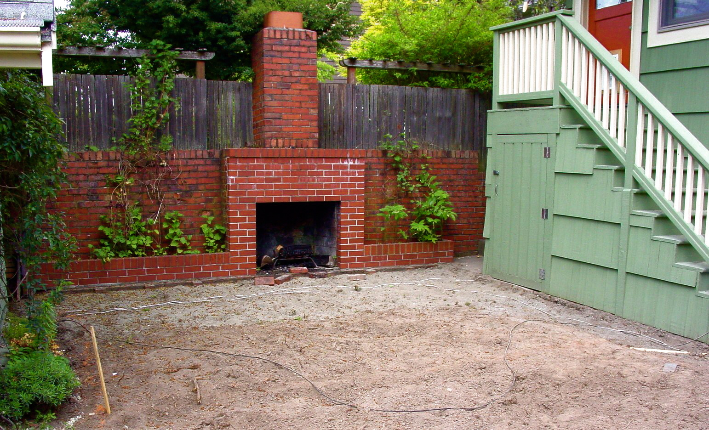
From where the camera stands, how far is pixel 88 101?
22.3 ft

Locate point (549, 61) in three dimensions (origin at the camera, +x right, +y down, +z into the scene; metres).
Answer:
(2.14, -1.69, 6.61)

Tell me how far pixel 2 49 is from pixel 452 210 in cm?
614

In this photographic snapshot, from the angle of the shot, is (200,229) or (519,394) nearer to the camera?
(519,394)

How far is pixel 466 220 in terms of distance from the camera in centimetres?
860

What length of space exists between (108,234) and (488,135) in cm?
460

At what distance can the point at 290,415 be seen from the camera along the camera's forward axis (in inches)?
144

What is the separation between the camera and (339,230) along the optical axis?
779cm

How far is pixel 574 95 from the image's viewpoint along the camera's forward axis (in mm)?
6281

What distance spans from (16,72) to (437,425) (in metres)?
3.48

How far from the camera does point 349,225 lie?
7773 mm

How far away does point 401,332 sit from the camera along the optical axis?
17.7 feet

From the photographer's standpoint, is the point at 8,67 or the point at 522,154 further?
the point at 522,154

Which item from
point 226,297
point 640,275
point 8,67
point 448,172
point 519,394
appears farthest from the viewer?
point 448,172

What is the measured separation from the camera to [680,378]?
4301mm

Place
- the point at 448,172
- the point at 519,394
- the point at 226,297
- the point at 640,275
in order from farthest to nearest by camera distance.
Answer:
the point at 448,172 > the point at 226,297 > the point at 640,275 > the point at 519,394

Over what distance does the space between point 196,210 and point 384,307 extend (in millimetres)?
2647

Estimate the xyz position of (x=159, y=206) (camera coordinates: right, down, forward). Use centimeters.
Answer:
(-229, -11, 707)

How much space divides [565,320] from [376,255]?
2800 mm

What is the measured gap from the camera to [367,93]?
315 inches

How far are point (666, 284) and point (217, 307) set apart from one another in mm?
4271

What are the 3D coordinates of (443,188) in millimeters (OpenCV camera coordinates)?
(1245, -376, 8406)

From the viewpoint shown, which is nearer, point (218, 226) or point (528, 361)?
point (528, 361)
